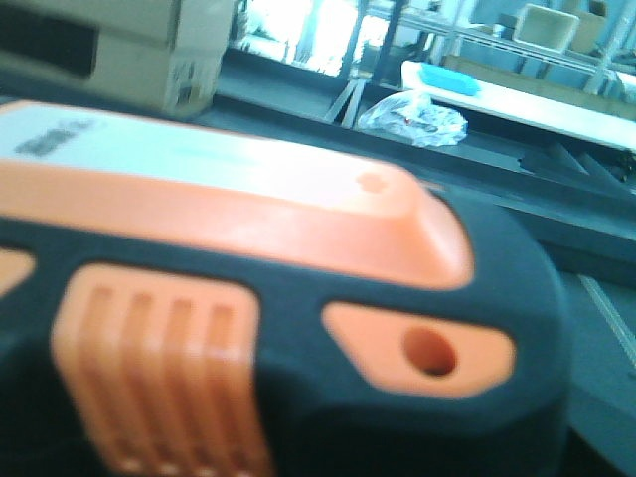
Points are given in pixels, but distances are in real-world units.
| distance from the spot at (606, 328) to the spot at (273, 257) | 70.8 centimeters |
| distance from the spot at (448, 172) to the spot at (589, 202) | 27.9 centimeters |
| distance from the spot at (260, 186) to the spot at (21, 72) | 84.1 centimeters |
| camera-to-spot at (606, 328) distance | 64.3 centimeters |
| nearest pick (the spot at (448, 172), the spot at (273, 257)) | The spot at (273, 257) |
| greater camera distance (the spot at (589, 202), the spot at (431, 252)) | The spot at (589, 202) |
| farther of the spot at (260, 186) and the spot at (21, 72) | The spot at (21, 72) |
